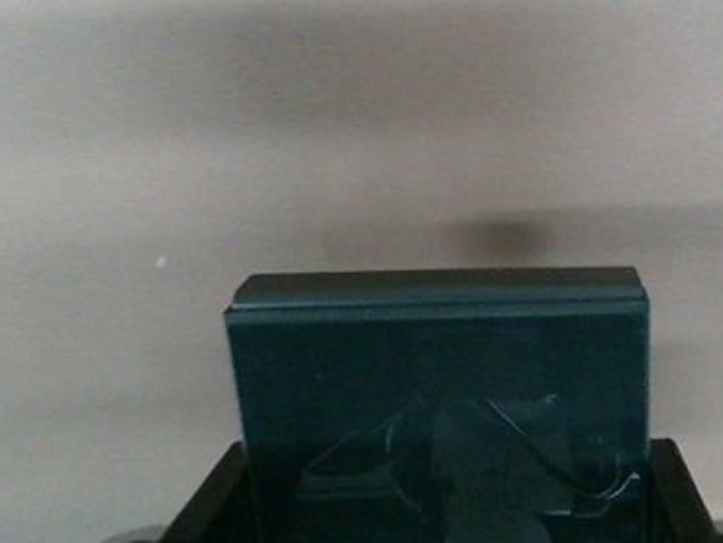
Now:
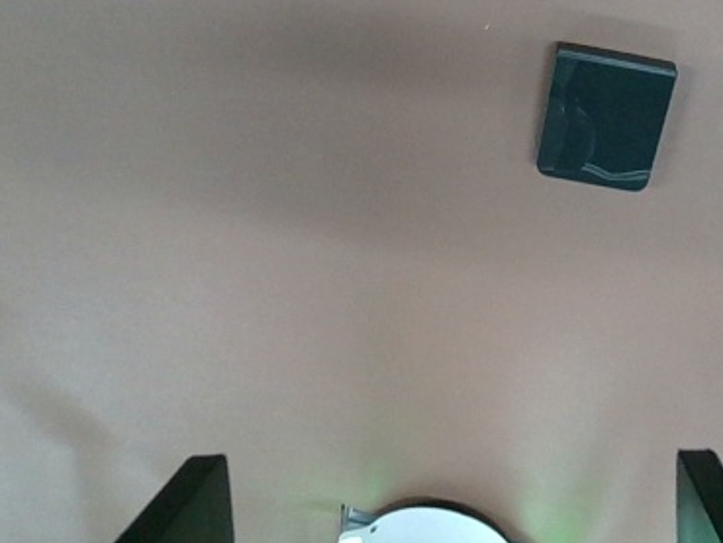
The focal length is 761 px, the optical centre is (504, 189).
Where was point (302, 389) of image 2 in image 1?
out of view
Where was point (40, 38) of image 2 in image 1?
out of view
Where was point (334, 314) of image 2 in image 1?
out of view
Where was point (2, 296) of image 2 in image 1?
out of view
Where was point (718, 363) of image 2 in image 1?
out of view
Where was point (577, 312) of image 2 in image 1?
out of view
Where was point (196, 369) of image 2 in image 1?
out of view
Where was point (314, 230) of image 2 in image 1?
out of view
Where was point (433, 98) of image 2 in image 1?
[89, 450]
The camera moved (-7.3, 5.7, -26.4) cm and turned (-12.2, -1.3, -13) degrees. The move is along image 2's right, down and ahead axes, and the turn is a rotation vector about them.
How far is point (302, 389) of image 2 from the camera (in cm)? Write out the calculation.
In image 1: out of view, so can't triangulate
Depth by eye ≈ 62.1 cm
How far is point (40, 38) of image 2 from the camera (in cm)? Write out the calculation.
In image 1: out of view, so can't triangulate
Depth by eye ≈ 49.6 cm
